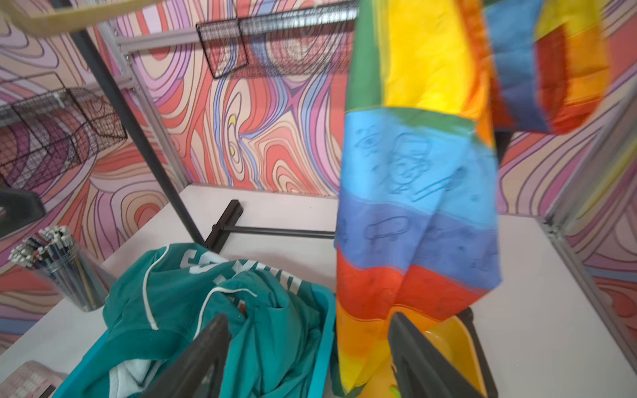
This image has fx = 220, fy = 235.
> Range to point (339, 25)?
a. 15 cm
b. 49 cm
c. 27 cm
b
> For point (127, 377) and point (286, 108), whose distance to the camera is larger?
a. point (127, 377)
b. point (286, 108)
b
> What is the depth value of point (260, 286)?
a. 21 cm
b. 10 cm
c. 31 cm
d. 14 cm
c
> Estimate how far from the lens point (290, 372) is.
a. 30 cm
b. 18 cm
c. 7 cm
d. 11 cm
a
> How far away from the viewer does point (401, 236) sit?
a. 18 cm
b. 25 cm
c. 37 cm
a
> Looking at this photo, what's the depth of point (424, 259)?
a. 19 cm
b. 11 cm
a
